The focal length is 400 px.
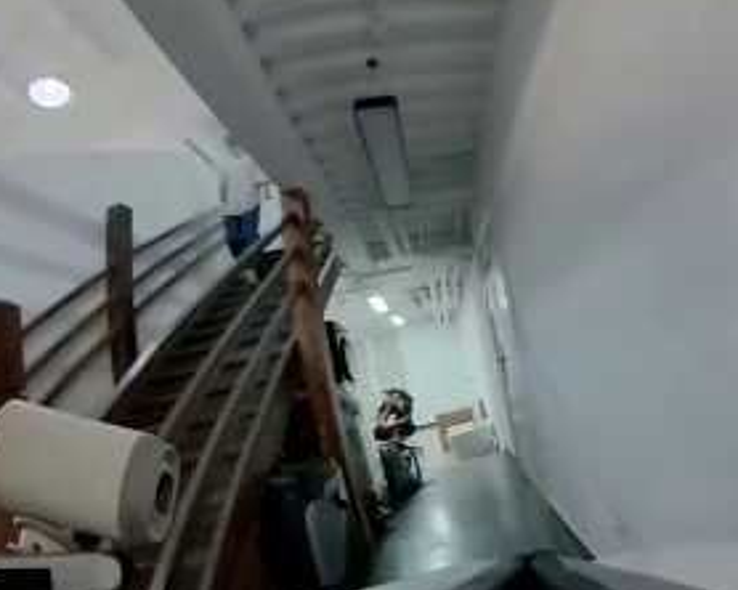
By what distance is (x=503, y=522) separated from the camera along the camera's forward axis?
86.56 inches

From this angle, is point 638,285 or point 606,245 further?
point 606,245

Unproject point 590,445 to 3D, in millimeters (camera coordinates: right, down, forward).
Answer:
(767, 543, 1214)

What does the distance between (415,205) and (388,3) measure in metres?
1.697

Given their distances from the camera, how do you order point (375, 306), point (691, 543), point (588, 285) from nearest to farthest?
1. point (691, 543)
2. point (588, 285)
3. point (375, 306)

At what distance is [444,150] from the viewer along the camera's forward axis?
2.795 meters

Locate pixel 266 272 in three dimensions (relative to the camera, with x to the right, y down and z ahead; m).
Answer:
(-0.576, -0.129, 2.410)

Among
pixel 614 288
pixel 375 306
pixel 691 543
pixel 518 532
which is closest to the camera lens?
pixel 691 543

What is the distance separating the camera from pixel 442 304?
501.0 centimetres

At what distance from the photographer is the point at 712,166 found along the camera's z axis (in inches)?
18.16

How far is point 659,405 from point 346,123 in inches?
90.43

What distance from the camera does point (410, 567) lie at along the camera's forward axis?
6.606ft

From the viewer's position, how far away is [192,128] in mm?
5737

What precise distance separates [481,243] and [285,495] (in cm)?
231.2

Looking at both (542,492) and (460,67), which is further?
(542,492)

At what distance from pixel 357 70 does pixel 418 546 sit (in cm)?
271.2

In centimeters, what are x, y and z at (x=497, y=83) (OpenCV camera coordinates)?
(57.8, -110.0, 190.5)

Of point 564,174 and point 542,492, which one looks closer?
point 564,174

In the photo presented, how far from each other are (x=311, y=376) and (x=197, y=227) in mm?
2499

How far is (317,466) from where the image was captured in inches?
76.84

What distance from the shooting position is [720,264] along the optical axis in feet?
1.531

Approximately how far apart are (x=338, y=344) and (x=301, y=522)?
2.198 metres

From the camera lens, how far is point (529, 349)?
203.4 centimetres
